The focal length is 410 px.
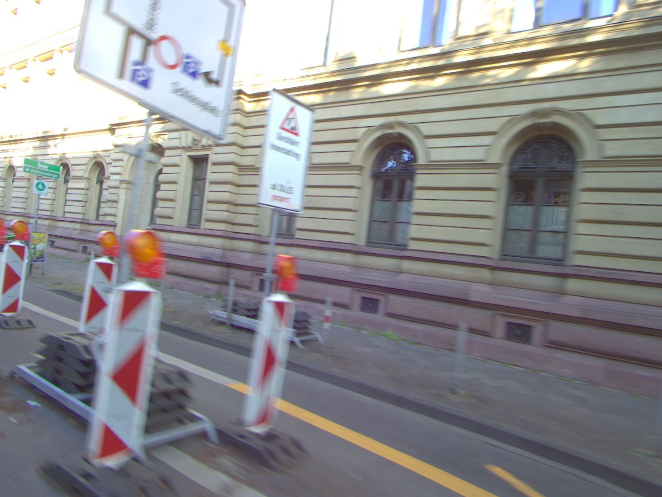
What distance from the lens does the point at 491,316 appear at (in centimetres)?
780

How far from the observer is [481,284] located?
807 cm

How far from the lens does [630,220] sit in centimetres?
692

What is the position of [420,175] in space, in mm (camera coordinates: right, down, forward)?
(1943, -1519, 8965)

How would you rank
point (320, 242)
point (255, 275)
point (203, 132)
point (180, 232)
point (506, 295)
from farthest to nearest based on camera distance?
point (180, 232), point (255, 275), point (320, 242), point (506, 295), point (203, 132)

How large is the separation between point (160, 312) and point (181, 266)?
378cm

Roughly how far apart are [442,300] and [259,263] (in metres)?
4.92

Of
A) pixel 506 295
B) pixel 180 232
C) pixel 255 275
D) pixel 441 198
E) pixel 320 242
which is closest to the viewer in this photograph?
pixel 506 295

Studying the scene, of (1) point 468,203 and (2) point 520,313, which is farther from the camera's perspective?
(1) point 468,203

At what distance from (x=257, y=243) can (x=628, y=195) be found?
27.5ft

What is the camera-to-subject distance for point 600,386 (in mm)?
6696

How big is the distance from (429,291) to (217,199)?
6594mm

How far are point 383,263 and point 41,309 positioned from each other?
7088 mm

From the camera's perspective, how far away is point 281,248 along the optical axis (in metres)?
11.1

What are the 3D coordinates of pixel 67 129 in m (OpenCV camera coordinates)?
(-12.17, -5.28, 18.78)

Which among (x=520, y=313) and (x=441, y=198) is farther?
(x=441, y=198)

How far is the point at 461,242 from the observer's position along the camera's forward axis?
27.5 feet

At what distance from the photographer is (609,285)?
6994 millimetres

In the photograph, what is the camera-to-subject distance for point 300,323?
7059mm

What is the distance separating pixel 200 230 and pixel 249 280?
9.26 ft

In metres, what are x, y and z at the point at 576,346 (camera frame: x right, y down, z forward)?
(4.18, 1.61, 7.00)

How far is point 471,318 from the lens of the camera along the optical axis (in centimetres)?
794

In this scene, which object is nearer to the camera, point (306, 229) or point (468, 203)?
point (468, 203)
